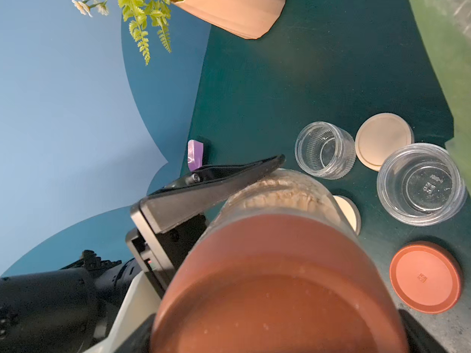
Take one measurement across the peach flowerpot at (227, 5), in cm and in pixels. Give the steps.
Real size: about 20.6 cm
Edge pixels: (177, 5), (283, 5)
Apparent size = 283 - 177 = 106 px
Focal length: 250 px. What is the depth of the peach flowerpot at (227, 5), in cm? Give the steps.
Distance from the camera = focal length * real size / apparent size = 250 * 20.6 / 106 = 48.6 cm
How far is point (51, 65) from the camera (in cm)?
52.2
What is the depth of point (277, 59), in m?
0.530
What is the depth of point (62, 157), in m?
0.584
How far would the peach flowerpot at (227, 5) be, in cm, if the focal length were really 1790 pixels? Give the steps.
Distance from the camera = focal length * real size / apparent size = 1790 * 20.6 / 106 = 347.9 cm
